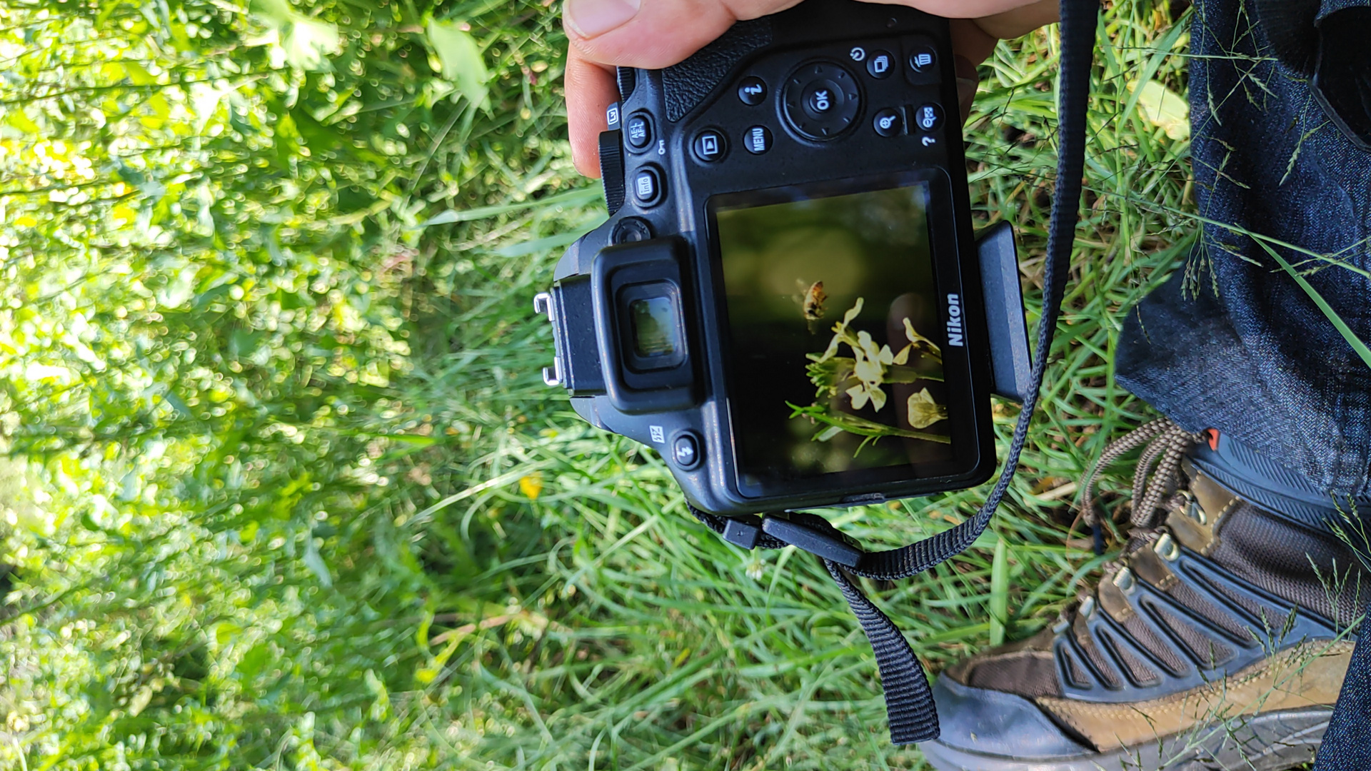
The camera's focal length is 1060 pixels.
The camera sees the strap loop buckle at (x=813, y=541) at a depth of 8.8 in.
